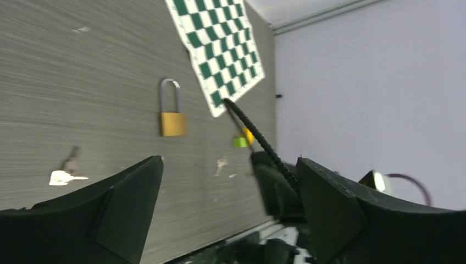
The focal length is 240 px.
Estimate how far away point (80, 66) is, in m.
0.341
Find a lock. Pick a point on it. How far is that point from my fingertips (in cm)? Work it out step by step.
Where the fingertips would meet: at (227, 161), depth ~ 14.9 cm
Lock: at (172, 119), depth ~ 45.6 cm
Ahead = object depth - fingertip depth = 45.6 - 14.9 = 30.7 cm
Right of the fingertips ~ -11.4 cm
Down from the fingertips ~ -4.3 cm
Distance = sqrt(ahead**2 + right**2 + down**2) = sqrt(30.7**2 + (-11.4)**2 + (-4.3)**2) = 33.0 cm
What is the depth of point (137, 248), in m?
0.110
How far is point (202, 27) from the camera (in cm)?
57.2
